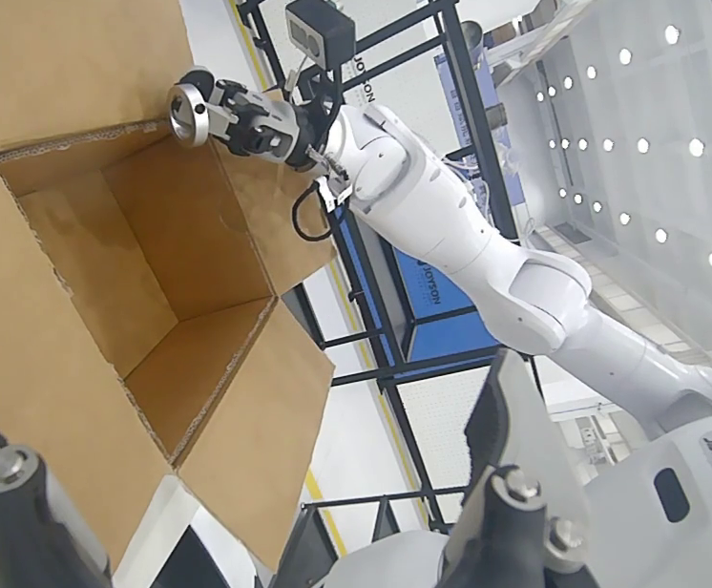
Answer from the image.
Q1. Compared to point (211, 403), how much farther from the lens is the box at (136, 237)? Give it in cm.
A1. around 19.0 centimeters

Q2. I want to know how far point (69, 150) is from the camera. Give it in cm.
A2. around 31.7 centimeters

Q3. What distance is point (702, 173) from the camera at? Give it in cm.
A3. around 480.0 centimeters

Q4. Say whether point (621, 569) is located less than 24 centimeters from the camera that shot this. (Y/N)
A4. N

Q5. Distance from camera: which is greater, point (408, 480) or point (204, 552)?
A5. point (408, 480)

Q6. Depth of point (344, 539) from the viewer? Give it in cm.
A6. around 239.1 centimeters

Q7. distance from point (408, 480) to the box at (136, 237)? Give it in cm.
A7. around 354.6 centimeters

